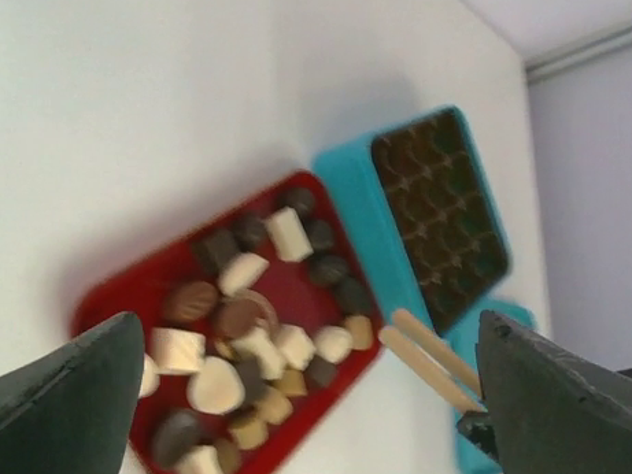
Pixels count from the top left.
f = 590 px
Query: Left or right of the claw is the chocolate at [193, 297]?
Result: Left, that's it.
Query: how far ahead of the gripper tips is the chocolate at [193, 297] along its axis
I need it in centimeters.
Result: 13.2 centimeters.
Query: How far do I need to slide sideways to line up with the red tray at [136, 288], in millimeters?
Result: Estimate: 105 millimeters left.
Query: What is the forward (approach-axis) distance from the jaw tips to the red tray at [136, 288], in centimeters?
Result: The red tray at [136, 288] is 12.8 centimeters ahead.
